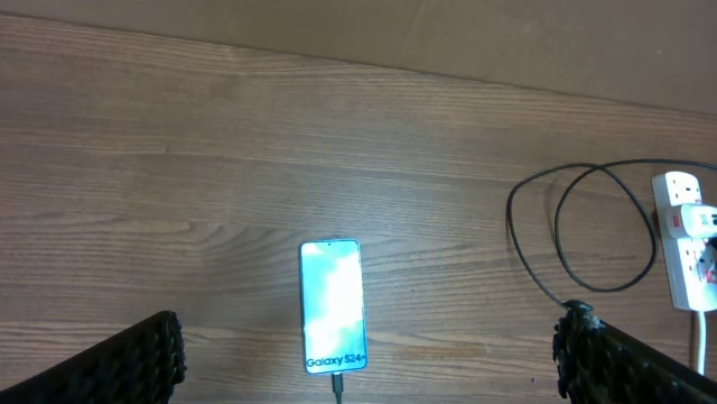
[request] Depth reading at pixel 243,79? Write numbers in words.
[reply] Twenty inches
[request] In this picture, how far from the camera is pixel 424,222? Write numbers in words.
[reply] Twenty inches
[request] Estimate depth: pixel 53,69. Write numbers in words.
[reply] Eighteen inches
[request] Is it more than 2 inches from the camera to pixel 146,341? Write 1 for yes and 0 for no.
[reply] 1
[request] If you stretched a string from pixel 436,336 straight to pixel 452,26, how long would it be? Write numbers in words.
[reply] Sixteen inches
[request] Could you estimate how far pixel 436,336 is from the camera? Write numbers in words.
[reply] Nineteen inches
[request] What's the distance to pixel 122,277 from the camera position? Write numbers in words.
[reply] Seventeen inches
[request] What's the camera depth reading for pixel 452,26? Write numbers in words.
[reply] Eighteen inches
